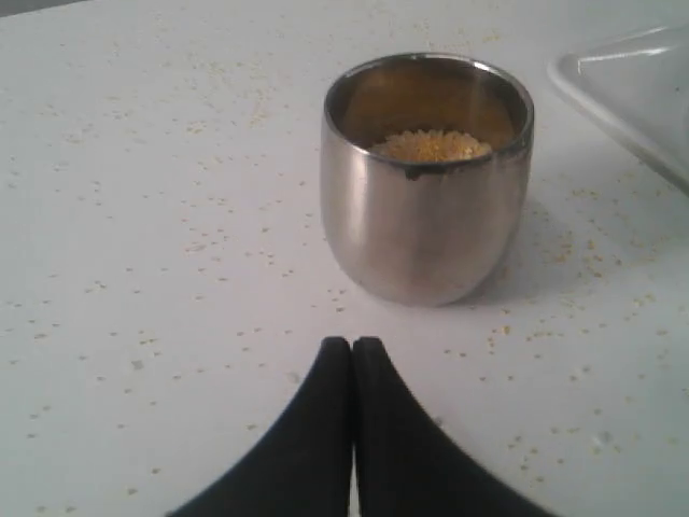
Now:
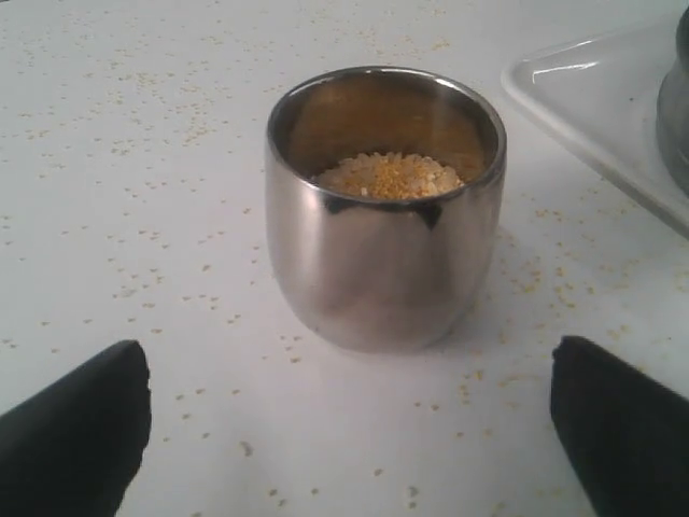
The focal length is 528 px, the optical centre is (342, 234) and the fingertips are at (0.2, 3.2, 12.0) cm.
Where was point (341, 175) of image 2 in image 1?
[387, 149]
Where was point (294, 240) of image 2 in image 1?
[343, 200]
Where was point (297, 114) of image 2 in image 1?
[351, 95]
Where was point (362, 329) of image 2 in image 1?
[400, 281]
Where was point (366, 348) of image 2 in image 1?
[404, 300]
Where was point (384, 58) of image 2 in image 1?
[434, 49]
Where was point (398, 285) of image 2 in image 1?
[433, 241]
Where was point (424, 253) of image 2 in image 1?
[456, 213]
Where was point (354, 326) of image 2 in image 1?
[394, 279]
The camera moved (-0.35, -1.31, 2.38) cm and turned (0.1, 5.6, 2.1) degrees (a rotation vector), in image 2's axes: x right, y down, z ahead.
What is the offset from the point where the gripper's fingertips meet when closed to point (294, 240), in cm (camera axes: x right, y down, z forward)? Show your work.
Same point in image 1: (343, 200)
Lens distortion: small
With the camera's turn undone = (343, 200) rotated by (-0.1, -5.6, -2.1) degrees = (290, 202)
Parallax in y = 202 - 240 = -38 px
Pixels from centre = 202 - 234 = -32 px
Depth = (focal length * move down - pixels from centre * move ahead) / parallax = (528 * (-1.31) - (-32) * 2.38) / (-38) = (-691.68 - (-76.16)) / (-38) = -615.52 / (-38) = 16.2 cm
Right of the camera = (x - centre x) * depth / focal length = (294 - 342) * 16.2 / 528 = -1.5 cm
Down from the camera = (y - centre y) * depth / focal length = (240 - 234) * 16.2 / 528 = 0.2 cm
Offset = (right, down, depth) - fingertips = (-1.5, 0.2, 16.2) - (0.2, 3.2, 12.0) = (-1.7, -3.0, 4.2) cm
Between the fingers? no
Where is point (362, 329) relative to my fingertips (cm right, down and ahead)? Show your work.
Same point in image 1: (400, 281)
Lens distortion: small
With the camera's turn undone = (400, 281) rotated by (-0.1, -5.6, -2.1) degrees = (350, 280)
Parallax in y = 280 - 329 = -49 px
Pixels from centre = 280 - 234 = 46 px
Depth = (focal length * move down - pixels from centre * move ahead) / parallax = (528 * (-1.31) - 46 * 2.38) / (-49) = (-691.68 - 109.48) / (-49) = -801.16 / (-49) = 16.4 cm
Right of the camera = (x - centre x) * depth / focal length = (362 - 342) * 16.4 / 528 = 0.6 cm
Down from the camera = (y - centre y) * depth / focal length = (329 - 234) * 16.4 / 528 = 3.0 cm
Offset = (right, down, depth) - fingertips = (0.6, 3.0, 16.4) - (0.2, 3.2, 12.0) = (0.4, -0.2, 4.4) cm
Between the fingers? no
